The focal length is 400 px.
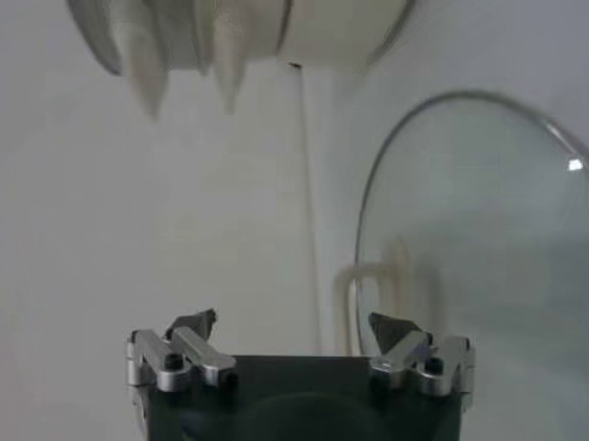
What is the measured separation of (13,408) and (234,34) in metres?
0.541

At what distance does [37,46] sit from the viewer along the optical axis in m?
0.534

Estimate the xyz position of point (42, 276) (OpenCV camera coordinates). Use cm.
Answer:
(-33.7, 7.4, 51.0)

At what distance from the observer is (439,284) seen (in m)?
0.267

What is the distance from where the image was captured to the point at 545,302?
0.606 feet

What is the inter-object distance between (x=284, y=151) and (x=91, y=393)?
427 mm

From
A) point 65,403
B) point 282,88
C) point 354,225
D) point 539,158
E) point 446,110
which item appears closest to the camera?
point 539,158

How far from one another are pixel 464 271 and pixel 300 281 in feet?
1.167

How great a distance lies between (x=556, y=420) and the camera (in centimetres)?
18.3

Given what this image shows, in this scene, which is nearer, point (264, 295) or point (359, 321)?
point (359, 321)

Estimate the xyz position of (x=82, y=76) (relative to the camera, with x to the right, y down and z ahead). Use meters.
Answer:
(-0.300, -0.204, 0.542)

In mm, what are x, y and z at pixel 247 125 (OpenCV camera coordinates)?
(-70, -142, 586)

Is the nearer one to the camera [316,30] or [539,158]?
[539,158]

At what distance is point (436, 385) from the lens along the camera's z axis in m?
0.145

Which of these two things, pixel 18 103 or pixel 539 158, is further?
pixel 18 103

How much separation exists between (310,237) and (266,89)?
9.20 inches

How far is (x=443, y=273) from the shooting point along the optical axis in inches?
10.29

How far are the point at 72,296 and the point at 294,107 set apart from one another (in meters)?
0.413

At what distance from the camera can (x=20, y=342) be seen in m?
0.497

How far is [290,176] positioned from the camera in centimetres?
59.0

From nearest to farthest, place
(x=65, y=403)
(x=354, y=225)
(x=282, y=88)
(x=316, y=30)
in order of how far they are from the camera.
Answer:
1. (x=316, y=30)
2. (x=354, y=225)
3. (x=65, y=403)
4. (x=282, y=88)

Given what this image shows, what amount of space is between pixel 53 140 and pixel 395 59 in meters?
0.468

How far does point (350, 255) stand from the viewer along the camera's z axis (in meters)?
0.425
